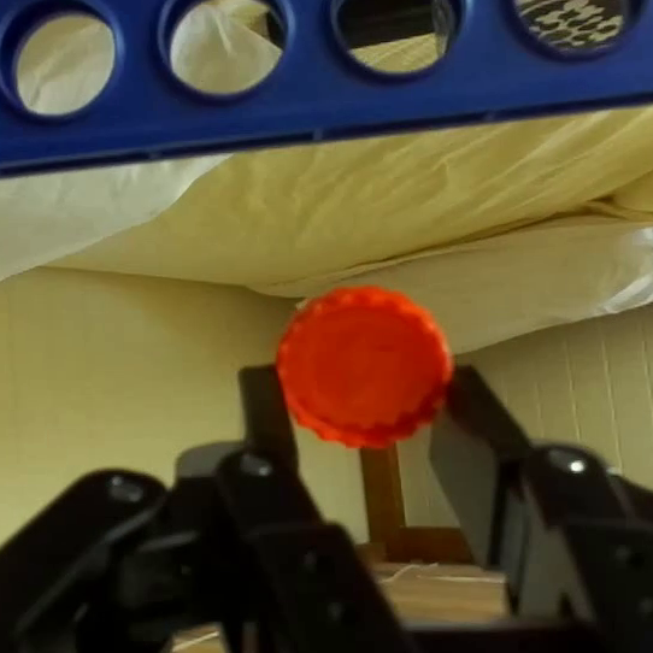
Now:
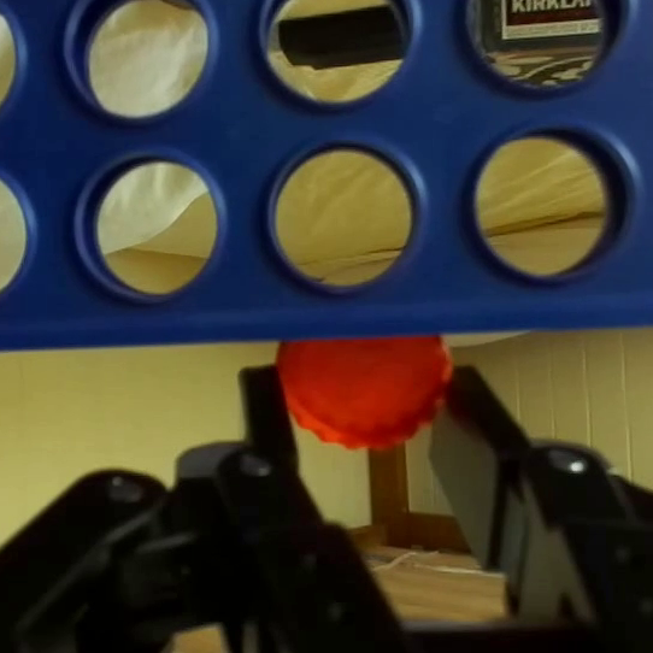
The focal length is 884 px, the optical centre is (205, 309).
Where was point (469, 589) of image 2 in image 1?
[469, 594]
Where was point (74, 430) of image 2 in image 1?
[70, 456]
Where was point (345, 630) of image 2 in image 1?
on the gripper
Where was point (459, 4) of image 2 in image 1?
out of view
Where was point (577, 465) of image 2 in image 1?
on the gripper
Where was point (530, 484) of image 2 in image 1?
on the gripper
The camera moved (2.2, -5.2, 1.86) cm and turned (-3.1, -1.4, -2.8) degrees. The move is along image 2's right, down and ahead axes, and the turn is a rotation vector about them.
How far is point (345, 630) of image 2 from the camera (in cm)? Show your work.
Same point in image 1: it moves with the camera, so can't triangulate
Estimated depth ~ 8.7 cm
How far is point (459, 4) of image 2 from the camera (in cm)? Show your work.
Same point in image 1: out of view, so can't triangulate
Estimated depth ~ 15.0 cm
